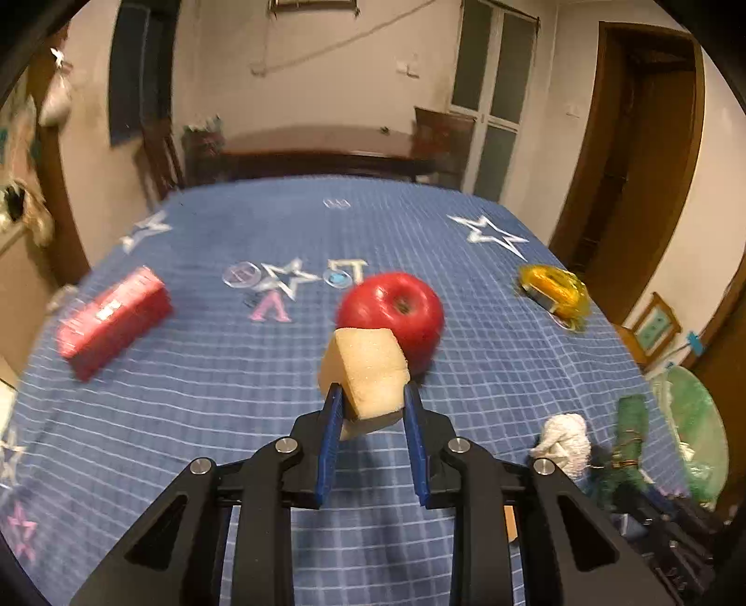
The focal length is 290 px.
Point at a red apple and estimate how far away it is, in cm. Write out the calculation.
Pixel: (394, 313)
Edge pixels: (353, 287), (439, 341)
Size in pixels = sqrt((439 - 353)**2 + (341 - 287)**2) = 102 px
Physical size ~ 7.0 cm
Depth = focal length * physical size / size in pixels = 290 * 7.0 / 102 = 19.9 cm
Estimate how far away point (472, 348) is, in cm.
24.8
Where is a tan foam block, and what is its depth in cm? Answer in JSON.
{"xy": [369, 373], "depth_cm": 11.1}
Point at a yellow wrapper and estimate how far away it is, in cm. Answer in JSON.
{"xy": [555, 289], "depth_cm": 28.7}
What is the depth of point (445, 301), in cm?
29.4
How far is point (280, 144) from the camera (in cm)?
88.9
